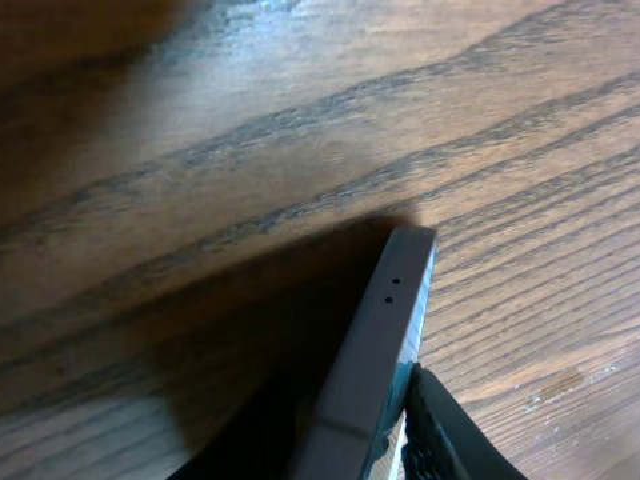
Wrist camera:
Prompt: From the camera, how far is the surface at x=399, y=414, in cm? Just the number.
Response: 7.5

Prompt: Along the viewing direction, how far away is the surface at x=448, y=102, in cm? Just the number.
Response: 7.3

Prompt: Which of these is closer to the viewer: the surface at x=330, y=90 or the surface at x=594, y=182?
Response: surface at x=330, y=90

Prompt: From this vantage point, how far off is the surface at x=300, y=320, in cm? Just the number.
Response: 8.8

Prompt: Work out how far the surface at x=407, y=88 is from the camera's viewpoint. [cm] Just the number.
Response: 6.9

